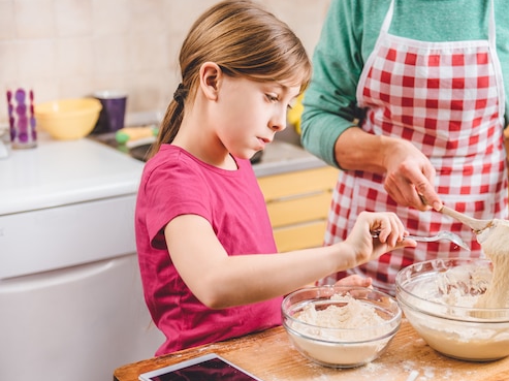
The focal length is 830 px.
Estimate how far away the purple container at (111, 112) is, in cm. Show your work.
Edges: (108, 90), (108, 132)
True size ~ 14.3 cm
Size in the image = 132 - 90 = 42 px
Depth = focal length * true size / size in the image = 830 * 14.3 / 42 = 282.6 cm
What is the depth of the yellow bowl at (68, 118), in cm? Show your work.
Edges: (35, 115), (101, 109)
True size ~ 21.6 cm
Size in the image = sqrt((101 - 35)**2 + (115 - 109)**2) = 66 px
Depth = focal length * true size / size in the image = 830 * 21.6 / 66 = 271.6 cm
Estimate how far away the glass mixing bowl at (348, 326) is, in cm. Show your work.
Edges: (282, 324), (400, 324)
True size ~ 18.1 cm
Size in the image = 400 - 282 = 118 px
Depth = focal length * true size / size in the image = 830 * 18.1 / 118 = 127.3 cm
